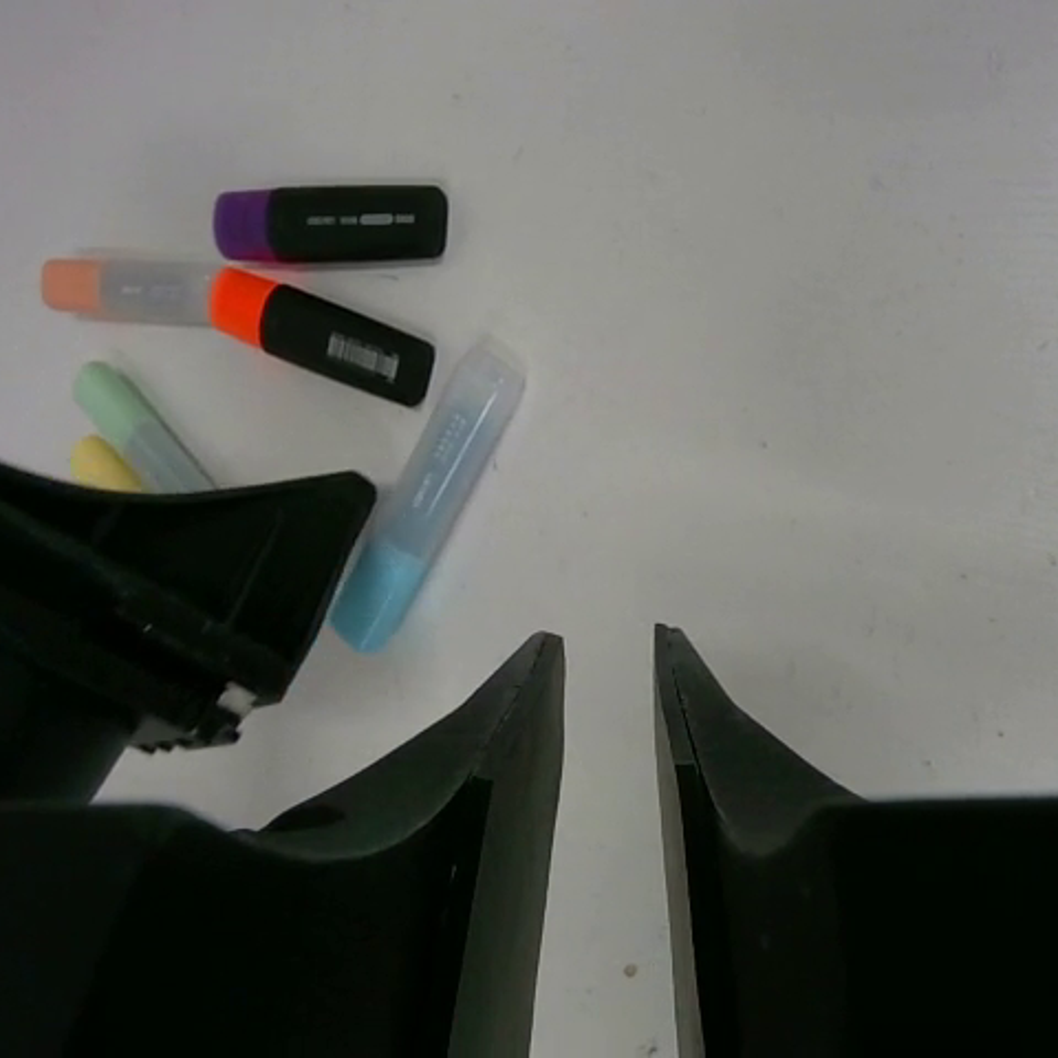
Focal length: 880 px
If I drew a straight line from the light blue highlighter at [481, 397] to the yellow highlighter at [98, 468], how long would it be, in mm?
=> about 210 mm
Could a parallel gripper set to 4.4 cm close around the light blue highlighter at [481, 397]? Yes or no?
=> yes
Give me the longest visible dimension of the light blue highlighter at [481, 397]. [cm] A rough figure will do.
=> about 12 cm
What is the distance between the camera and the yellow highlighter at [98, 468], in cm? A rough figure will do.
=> about 38 cm
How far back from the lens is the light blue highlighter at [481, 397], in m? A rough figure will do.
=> about 0.29 m
